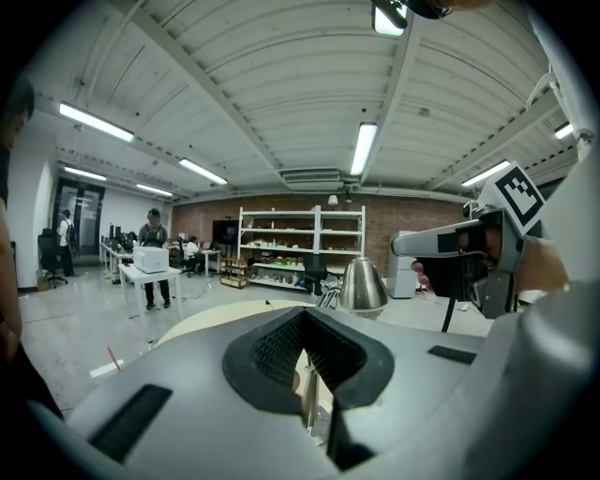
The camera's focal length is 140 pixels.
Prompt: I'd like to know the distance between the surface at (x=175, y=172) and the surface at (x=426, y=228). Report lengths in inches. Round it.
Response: about 260 in

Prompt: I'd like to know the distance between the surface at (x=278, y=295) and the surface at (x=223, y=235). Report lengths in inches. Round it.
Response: about 95 in

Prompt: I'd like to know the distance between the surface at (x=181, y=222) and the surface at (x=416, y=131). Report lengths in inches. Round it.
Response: about 284 in

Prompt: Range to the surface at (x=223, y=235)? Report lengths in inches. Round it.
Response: about 149 in

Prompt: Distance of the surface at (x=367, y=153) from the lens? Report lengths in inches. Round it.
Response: about 68 in

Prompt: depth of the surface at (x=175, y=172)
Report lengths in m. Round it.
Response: about 2.70 m

